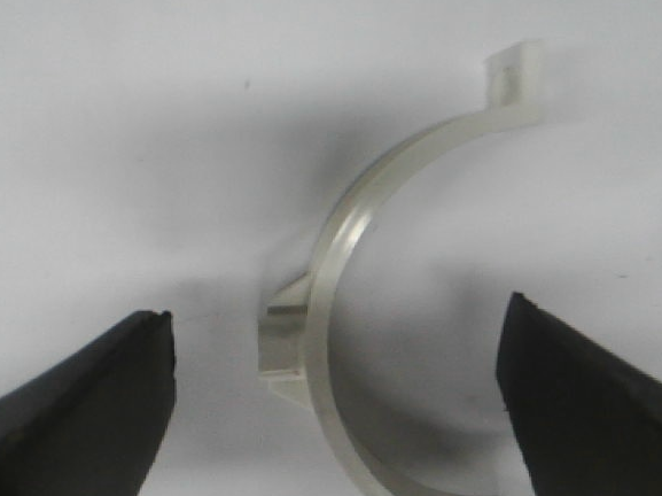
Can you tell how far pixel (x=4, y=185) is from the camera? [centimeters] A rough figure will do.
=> 15
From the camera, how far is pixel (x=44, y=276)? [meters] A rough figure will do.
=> 0.15
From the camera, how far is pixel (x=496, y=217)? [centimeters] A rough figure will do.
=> 17
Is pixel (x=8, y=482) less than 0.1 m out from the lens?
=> Yes
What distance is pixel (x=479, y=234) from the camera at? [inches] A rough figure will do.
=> 7
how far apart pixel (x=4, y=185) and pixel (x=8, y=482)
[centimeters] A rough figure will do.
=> 11
